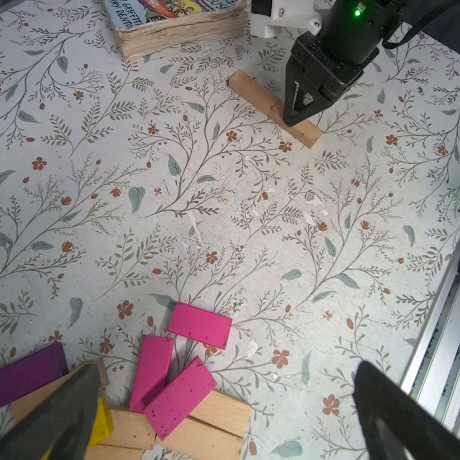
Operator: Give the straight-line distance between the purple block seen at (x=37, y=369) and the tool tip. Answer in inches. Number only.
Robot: 9.0
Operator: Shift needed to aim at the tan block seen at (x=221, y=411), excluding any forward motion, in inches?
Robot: left 0.1, down 6.1
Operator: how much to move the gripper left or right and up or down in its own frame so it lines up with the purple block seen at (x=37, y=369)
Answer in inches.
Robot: left 6.7, down 4.8
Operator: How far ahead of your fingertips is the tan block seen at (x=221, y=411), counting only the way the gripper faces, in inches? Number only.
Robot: 3.0
